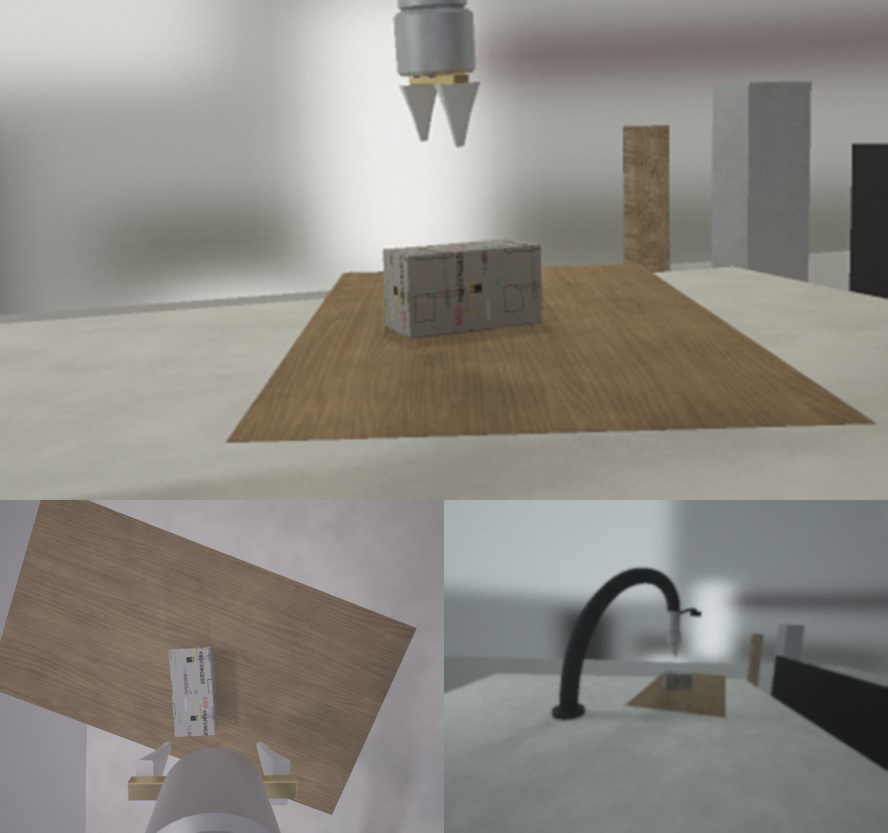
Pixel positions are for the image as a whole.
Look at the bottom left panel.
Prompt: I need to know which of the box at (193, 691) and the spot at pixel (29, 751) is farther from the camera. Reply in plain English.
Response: Of the two, the box at (193, 691) and the spot at pixel (29, 751), the farther is the spot at pixel (29, 751).

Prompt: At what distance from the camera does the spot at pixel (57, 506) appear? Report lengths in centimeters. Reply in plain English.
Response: Along the camera's viewing axis, the spot at pixel (57, 506) is 27.5 centimeters out.

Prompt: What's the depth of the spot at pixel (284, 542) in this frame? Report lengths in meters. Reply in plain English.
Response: The depth of the spot at pixel (284, 542) is 0.275 meters.

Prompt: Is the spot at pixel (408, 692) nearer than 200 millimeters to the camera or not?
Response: No

